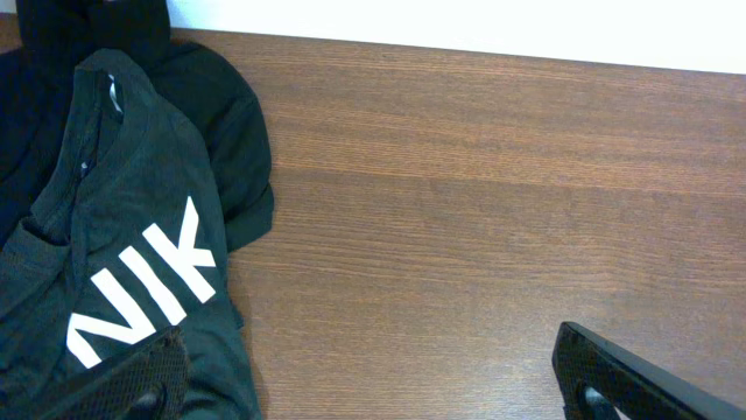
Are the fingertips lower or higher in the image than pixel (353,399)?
higher
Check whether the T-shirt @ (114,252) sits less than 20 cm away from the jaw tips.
no
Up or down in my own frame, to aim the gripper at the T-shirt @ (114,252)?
down
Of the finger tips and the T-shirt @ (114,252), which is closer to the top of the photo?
the T-shirt @ (114,252)
